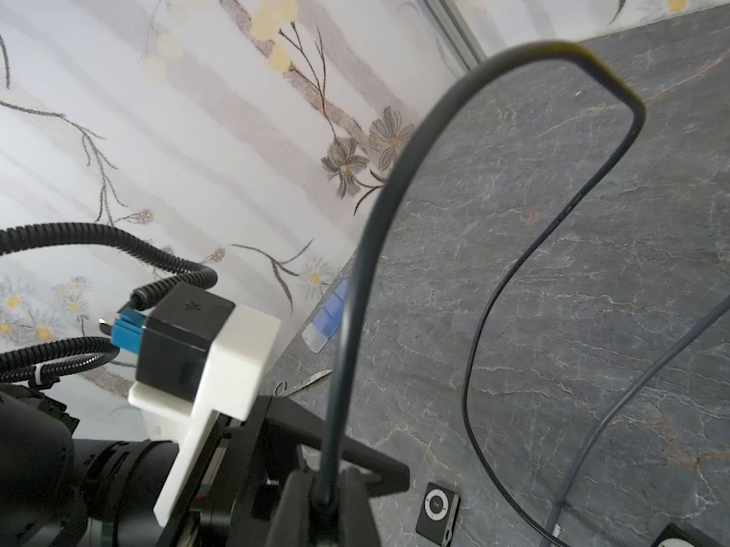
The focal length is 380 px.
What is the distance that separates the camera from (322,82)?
25.73 inches

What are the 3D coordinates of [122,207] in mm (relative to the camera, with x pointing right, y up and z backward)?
(-379, 97, -557)

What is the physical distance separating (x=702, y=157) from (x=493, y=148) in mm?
245

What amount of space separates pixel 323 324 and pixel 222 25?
451mm

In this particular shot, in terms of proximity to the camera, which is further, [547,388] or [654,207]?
[654,207]

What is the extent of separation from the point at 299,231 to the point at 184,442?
574 millimetres

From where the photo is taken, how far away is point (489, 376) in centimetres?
39.0

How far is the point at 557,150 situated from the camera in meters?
0.493

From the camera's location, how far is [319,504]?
8.1cm

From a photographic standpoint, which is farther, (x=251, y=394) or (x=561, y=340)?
(x=561, y=340)

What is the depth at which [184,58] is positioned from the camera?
0.547m

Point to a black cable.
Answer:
(359, 280)

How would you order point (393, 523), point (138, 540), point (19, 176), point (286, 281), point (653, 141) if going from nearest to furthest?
1. point (138, 540)
2. point (393, 523)
3. point (653, 141)
4. point (19, 176)
5. point (286, 281)

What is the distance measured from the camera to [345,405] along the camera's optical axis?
7.7 centimetres

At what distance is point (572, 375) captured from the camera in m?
0.342

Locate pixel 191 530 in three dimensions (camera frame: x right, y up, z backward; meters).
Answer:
(-0.071, -0.097, -0.146)

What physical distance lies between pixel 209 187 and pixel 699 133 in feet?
1.966

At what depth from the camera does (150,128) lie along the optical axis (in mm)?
549
